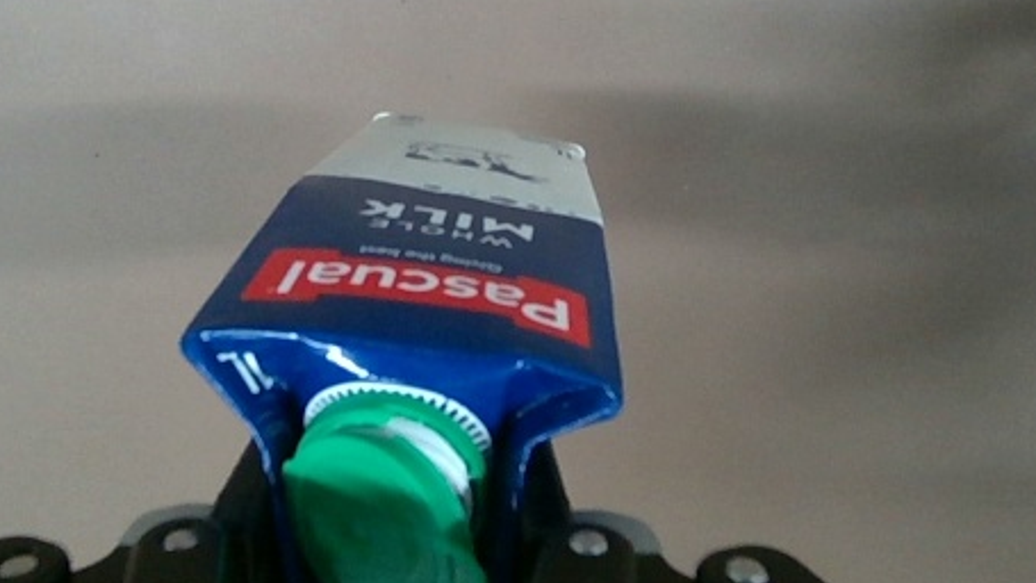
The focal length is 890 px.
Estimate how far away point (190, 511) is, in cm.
12.6
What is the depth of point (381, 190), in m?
0.173
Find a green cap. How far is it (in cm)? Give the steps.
Pixel: (383, 474)
Opposite edges: (296, 454), (475, 553)
Size in the image = sqrt((475 - 296)^2 + (553 - 454)^2) = 205 px
Real size: about 2.8 cm
Depth = focal length * real size / size in the image = 890 * 2.8 / 205 = 12.2 cm
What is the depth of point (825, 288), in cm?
54.5
